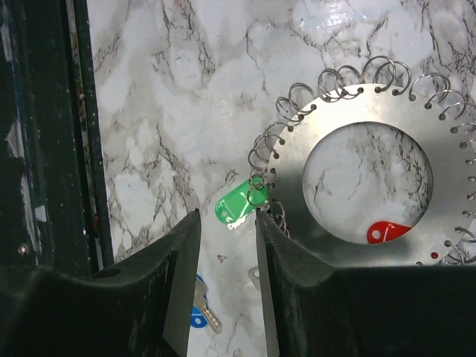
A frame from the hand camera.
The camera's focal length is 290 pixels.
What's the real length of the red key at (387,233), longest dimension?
0.029 m.
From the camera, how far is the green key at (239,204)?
0.233 m.
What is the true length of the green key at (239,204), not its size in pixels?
0.049 m.
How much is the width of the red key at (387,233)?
0.014 m.
